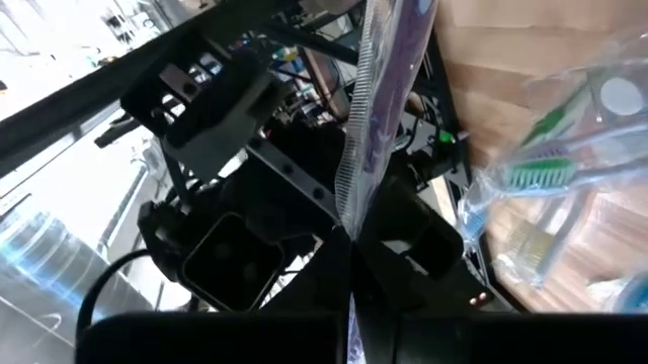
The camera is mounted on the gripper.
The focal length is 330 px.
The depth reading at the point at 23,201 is 6.5 ft.
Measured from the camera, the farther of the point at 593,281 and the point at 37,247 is the point at 37,247.
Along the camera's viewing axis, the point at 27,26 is 9.0 ft out.
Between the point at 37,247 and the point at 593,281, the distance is 8.6 ft.
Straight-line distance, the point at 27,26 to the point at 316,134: 12.6 ft.
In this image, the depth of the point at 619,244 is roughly 1.2 ft.
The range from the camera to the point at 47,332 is 6.0 ft.
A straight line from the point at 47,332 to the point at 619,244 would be 8.3 ft long.
